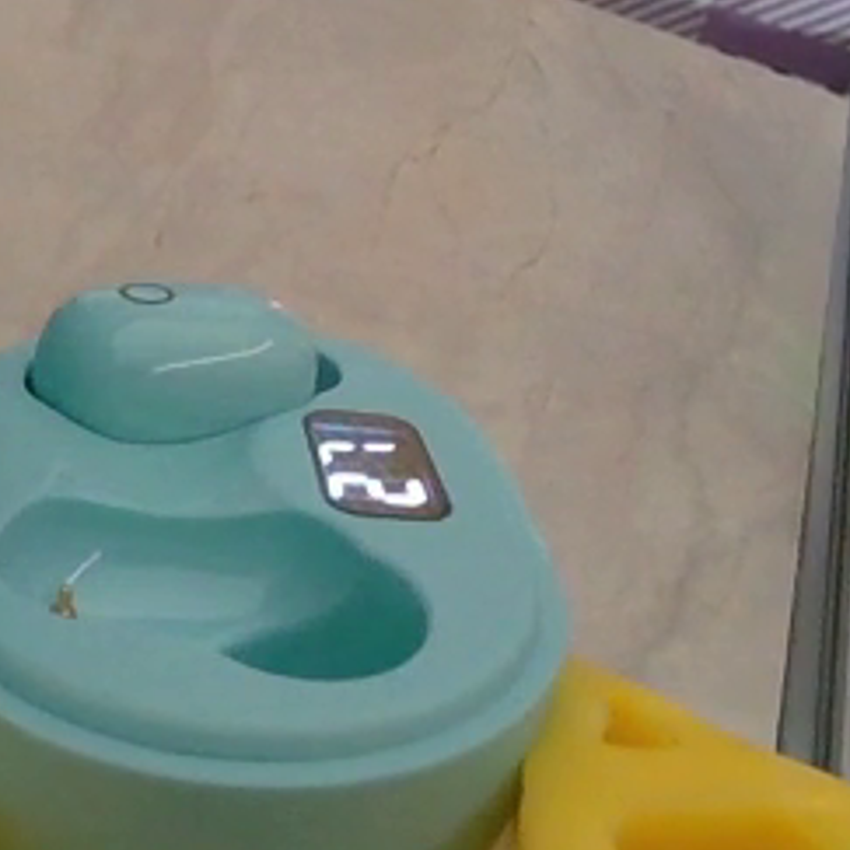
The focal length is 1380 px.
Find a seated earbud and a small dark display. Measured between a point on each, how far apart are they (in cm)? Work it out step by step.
Seated earbud: at (169, 362), depth ≈ 9.5 cm
Small dark display: at (379, 466), depth ≈ 9.1 cm
Offset in the image plane ≈ 1.5 cm
Depth offset = 9.5 - 9.1 = 0.4 cm
Distance = √(offset in the image plane² + depth offset²) = √(1.5² + 0.4²) = 1.6 cm
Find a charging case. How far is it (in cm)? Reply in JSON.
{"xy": [246, 792], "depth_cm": 6.3}
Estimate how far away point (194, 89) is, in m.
0.599
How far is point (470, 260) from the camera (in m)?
0.540
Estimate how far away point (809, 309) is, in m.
0.552
